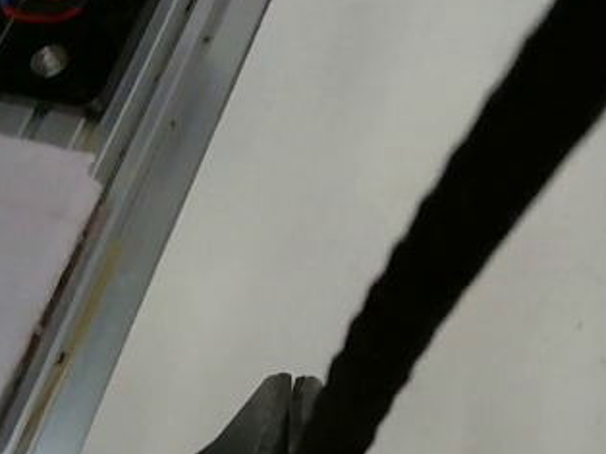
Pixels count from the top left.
Q1. distance camera the aluminium rail at column 168, row 128
A: 838 mm B: 399 mm
A1. B

Q2. In this picture, how far from the camera is point column 232, row 292?
A: 729 mm B: 75 mm C: 160 mm D: 342 mm
A2. D

Q3. What's the camera depth reading for point column 591, row 441?
A: 56 mm B: 168 mm C: 97 mm D: 292 mm
A3. D

Q4. Estimate how far from the lens point column 244, row 199 is.
A: 367 mm B: 186 mm C: 1429 mm D: 724 mm
A4. A

Q5. depth check: point column 51, row 429 beyond point column 126, row 225?
A: Yes B: No
A5. B

Q6. How far away from the viewer does point column 51, row 398 sit?
A: 326 mm B: 557 mm
A6. A

